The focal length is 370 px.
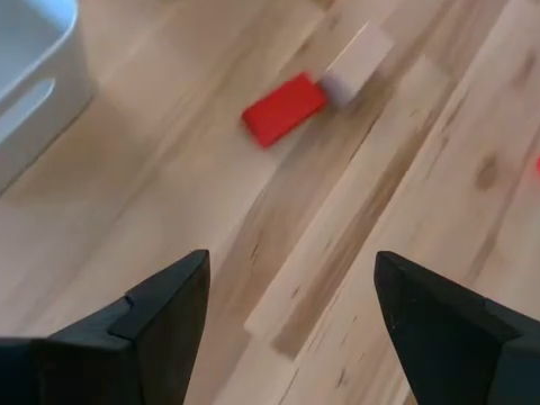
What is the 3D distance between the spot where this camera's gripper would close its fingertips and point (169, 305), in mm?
48

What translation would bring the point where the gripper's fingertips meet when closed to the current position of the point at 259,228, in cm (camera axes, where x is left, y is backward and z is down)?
(1.7, -15.6, -0.1)

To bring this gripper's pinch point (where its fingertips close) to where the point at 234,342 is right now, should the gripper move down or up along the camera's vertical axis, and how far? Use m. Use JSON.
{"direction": "down", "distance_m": 0.076}

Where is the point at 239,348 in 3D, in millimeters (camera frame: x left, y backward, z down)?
(21, -248, 100)

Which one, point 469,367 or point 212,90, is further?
point 212,90

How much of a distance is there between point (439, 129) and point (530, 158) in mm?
97

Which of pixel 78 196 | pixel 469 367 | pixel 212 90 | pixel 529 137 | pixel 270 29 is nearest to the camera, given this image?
pixel 469 367

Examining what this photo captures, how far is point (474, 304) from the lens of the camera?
7.3cm

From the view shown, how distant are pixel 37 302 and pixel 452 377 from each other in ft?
0.786

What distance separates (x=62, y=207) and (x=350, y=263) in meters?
0.207

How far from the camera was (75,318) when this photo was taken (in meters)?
0.228

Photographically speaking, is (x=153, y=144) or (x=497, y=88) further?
(x=497, y=88)

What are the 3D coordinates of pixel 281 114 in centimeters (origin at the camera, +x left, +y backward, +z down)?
(-0.9, -27.0, -6.5)

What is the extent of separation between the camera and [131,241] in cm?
24.4

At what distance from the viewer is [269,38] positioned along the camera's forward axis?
0.296 m

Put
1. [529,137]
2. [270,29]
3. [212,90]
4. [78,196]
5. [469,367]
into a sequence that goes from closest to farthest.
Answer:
[469,367] < [78,196] < [212,90] < [270,29] < [529,137]

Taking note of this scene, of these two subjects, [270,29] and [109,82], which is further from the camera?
[270,29]

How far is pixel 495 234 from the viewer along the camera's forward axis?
1.024 feet

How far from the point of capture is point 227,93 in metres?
0.279

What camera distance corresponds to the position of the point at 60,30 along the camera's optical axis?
0.239m

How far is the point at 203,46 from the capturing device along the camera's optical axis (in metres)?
0.281

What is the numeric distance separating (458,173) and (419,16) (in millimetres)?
151

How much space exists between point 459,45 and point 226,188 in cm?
26.0

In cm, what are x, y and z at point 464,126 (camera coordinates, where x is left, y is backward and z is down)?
(-17.3, -32.5, -6.8)

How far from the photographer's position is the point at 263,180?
0.897 feet

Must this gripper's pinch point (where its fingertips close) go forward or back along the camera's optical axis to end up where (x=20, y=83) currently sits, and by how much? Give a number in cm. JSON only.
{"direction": "forward", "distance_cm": 6.0}
